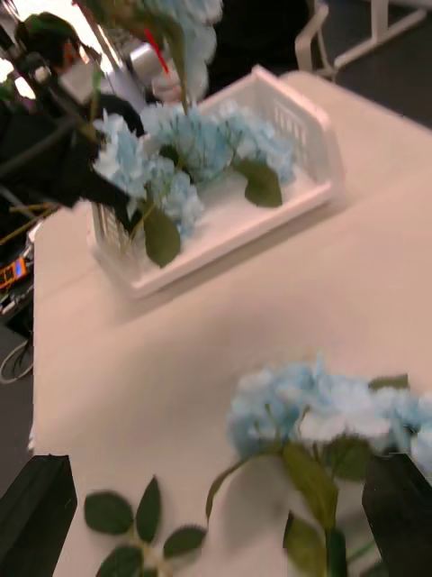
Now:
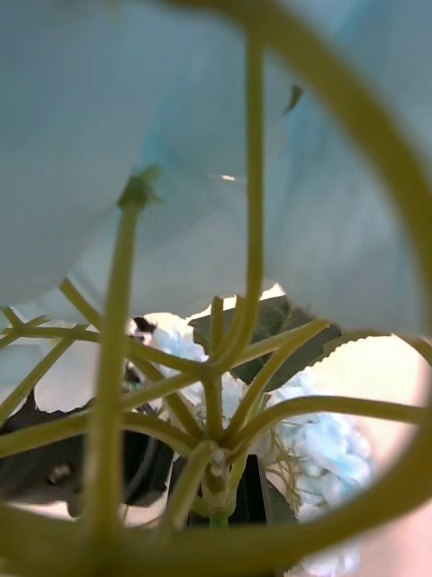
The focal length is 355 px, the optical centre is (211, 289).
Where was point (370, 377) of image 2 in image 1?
out of view
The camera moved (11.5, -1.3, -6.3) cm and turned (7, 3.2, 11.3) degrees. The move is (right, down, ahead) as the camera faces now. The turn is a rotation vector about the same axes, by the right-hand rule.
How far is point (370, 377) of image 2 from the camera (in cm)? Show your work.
Match in image 1: out of view, so can't triangulate
Estimated depth: about 37.2 cm
